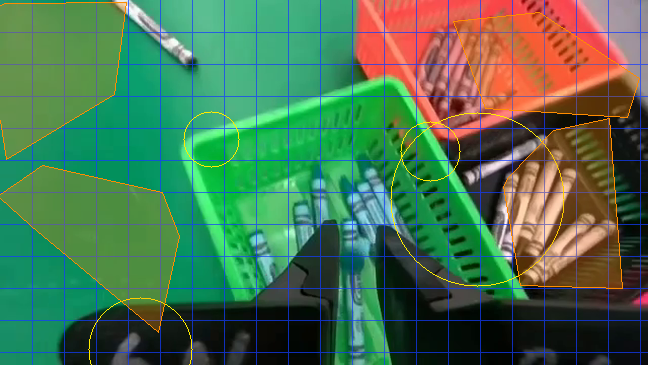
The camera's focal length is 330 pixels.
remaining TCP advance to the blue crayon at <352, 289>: 0.064 meters
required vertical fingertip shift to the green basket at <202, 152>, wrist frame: up 0.017 meters
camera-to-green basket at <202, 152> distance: 0.147 meters
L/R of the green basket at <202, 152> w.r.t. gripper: left
